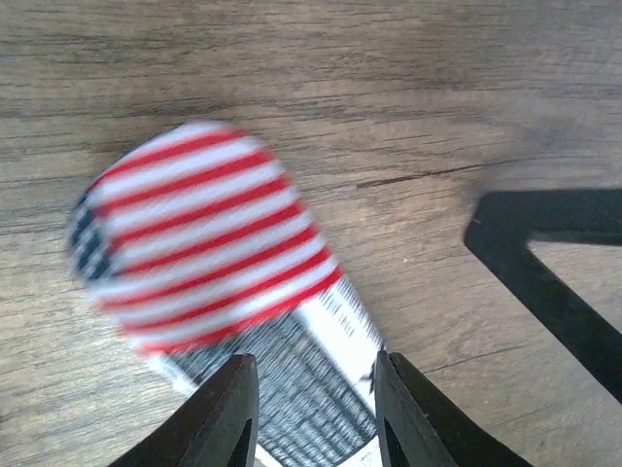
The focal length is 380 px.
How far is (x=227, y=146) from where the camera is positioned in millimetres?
98

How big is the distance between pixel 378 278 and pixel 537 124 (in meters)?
0.094

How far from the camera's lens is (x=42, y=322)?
12.5cm

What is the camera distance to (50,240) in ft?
0.384

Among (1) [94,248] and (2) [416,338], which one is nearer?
(1) [94,248]

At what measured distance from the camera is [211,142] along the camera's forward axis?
0.096 m

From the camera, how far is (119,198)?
8.9 centimetres

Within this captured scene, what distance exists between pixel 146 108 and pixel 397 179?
91 mm

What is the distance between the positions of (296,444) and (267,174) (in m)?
0.084

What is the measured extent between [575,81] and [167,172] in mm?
167

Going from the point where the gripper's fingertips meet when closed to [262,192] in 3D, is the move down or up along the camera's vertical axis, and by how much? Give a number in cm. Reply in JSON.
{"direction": "up", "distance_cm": 4.7}

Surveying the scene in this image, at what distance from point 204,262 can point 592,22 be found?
0.175 m

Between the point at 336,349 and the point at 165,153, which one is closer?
the point at 165,153

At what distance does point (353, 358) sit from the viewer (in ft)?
0.382

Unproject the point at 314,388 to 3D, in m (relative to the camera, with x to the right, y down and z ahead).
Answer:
(0.000, 0.045, 0.114)

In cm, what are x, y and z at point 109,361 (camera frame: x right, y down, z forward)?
(-7.5, 4.5, 13.7)

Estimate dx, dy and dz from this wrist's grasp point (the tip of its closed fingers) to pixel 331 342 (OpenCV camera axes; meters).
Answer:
(0.004, -0.003, 0.017)

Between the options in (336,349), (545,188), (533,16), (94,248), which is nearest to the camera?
(94,248)

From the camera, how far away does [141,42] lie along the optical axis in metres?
0.106

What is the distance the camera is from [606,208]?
0.262ft

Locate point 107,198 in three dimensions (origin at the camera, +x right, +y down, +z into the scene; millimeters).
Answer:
(-49, -9, 89)

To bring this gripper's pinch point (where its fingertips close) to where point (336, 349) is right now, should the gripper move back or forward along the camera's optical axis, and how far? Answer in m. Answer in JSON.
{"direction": "forward", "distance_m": 0.018}

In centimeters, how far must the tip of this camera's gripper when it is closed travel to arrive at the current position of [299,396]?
2.3

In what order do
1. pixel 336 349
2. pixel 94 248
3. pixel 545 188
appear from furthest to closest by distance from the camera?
pixel 545 188, pixel 336 349, pixel 94 248

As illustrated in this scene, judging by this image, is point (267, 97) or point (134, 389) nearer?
point (267, 97)

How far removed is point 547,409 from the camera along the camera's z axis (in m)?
0.244

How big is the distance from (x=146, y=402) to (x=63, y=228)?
0.075 metres
